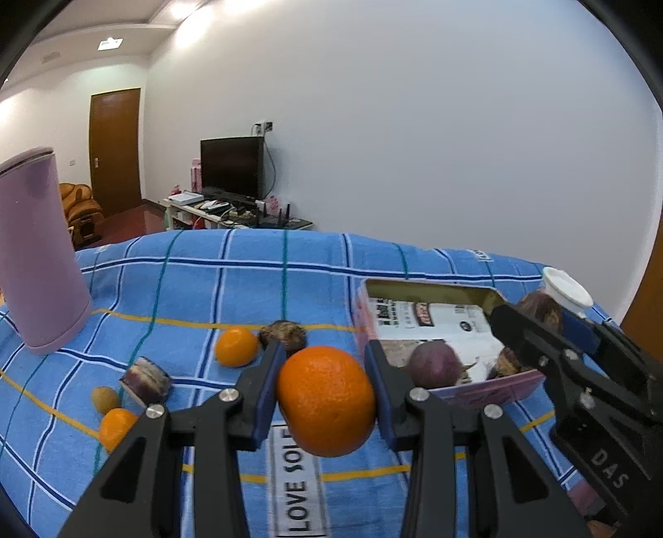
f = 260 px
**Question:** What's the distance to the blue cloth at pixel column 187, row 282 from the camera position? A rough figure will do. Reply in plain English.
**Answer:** Its depth is about 274 mm.

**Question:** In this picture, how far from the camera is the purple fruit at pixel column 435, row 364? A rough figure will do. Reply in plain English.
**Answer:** Roughly 179 mm.

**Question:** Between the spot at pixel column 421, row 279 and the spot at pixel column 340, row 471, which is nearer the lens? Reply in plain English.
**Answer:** The spot at pixel column 340, row 471 is the nearer one.

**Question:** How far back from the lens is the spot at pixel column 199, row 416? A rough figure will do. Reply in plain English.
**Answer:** About 65 mm.

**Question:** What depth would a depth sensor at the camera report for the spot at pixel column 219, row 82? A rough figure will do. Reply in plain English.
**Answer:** Maybe 1555 mm.

